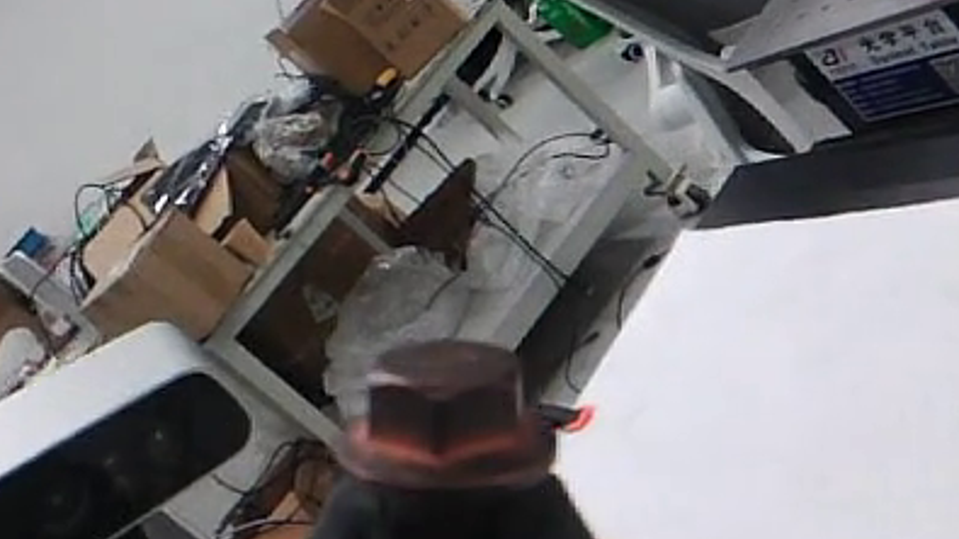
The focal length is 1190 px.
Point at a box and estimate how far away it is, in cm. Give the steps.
Position in the image: (178, 277)
Opposite edges: (126, 260), (213, 331)
Size in pixels = √((213 − 126)² + (331 − 260)²) = 112 px
Actual size ≈ 21.0 cm
Distance from the camera = focal length × actual size / size in pixels = 1190 × 21.0 / 112 = 223.1 cm
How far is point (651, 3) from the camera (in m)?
1.408
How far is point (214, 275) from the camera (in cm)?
229.1
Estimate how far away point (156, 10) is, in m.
4.085
